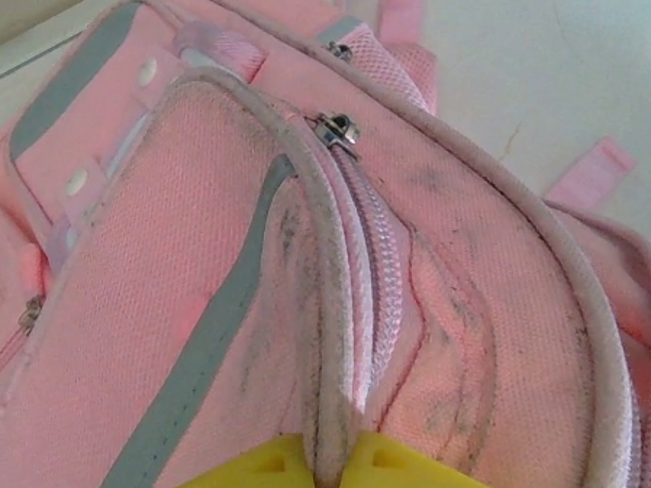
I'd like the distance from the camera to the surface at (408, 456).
8.1 cm.
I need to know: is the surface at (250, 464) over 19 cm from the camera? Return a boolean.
False
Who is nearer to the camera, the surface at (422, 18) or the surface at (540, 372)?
The surface at (540, 372).
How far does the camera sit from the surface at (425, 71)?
37.4 cm.
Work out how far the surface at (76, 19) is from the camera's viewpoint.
39.5 cm.
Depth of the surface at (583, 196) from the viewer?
36.0 cm.
